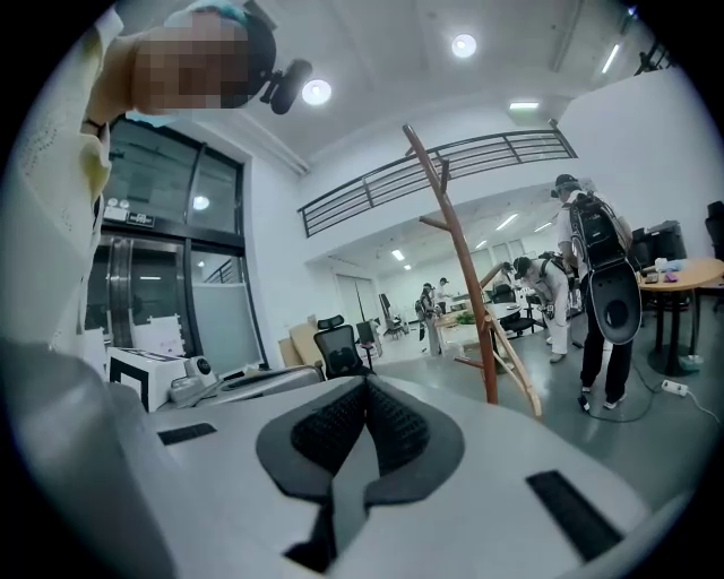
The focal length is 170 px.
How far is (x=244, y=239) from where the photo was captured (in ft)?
8.826

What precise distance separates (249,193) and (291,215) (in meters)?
1.113

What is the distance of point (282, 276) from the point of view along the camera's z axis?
304.9cm

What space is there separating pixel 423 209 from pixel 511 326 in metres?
2.895

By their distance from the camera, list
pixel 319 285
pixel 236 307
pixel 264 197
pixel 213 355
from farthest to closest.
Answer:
pixel 319 285
pixel 264 197
pixel 236 307
pixel 213 355

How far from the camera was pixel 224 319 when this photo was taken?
7.211 ft

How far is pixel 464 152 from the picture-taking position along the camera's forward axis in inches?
104.67

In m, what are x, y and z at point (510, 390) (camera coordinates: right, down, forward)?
(1.567, 1.076, 1.356)

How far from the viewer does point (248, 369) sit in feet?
6.209

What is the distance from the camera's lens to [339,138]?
3.380 m

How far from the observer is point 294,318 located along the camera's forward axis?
306.4 centimetres

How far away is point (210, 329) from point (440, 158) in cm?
511.5

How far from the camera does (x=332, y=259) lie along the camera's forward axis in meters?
4.822

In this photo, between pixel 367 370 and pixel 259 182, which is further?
pixel 259 182

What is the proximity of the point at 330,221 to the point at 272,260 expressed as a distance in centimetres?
162.2

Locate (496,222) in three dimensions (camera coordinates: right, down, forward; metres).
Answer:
(3.760, -1.995, 4.034)
